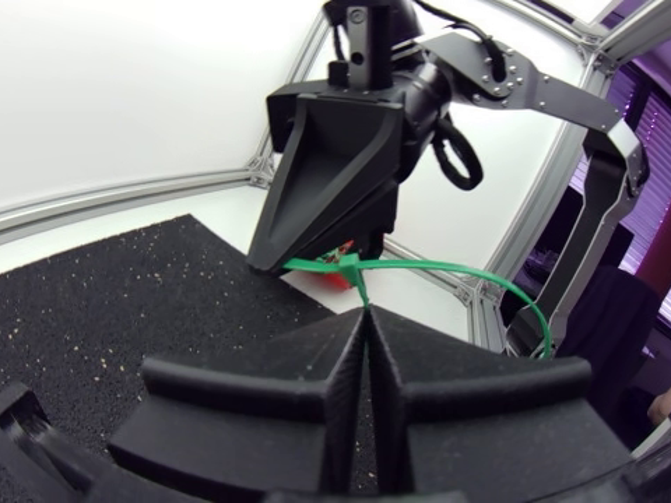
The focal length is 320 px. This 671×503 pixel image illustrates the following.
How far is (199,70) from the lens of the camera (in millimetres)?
518

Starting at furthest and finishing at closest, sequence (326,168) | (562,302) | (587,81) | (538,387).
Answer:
(587,81)
(562,302)
(326,168)
(538,387)

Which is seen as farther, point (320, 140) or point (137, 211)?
point (137, 211)

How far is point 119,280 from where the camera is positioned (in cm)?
34.6

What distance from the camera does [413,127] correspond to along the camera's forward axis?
15.3 cm

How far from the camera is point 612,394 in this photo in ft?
2.256

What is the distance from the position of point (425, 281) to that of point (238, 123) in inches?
24.62

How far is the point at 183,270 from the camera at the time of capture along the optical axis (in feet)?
1.405

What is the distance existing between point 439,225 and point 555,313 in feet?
1.598

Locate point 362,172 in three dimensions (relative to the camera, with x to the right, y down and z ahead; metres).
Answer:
(0.010, -0.030, 0.118)

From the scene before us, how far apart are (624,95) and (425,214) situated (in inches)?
95.87

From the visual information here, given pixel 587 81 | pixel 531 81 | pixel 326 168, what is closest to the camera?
pixel 326 168

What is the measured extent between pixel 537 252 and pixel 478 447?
6.202 feet

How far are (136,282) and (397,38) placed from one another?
402 mm

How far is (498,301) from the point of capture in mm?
716

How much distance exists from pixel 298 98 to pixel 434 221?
706 mm

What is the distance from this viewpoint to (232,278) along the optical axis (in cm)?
46.5

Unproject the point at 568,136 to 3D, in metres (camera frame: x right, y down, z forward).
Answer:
(0.559, -0.272, 0.577)

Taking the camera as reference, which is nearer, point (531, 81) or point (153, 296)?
point (531, 81)

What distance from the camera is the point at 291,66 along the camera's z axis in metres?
0.769

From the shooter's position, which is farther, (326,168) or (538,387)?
(326,168)

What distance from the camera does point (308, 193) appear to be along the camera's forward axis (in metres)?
0.122

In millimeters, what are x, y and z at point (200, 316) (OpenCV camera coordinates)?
(-171, 83, 371)
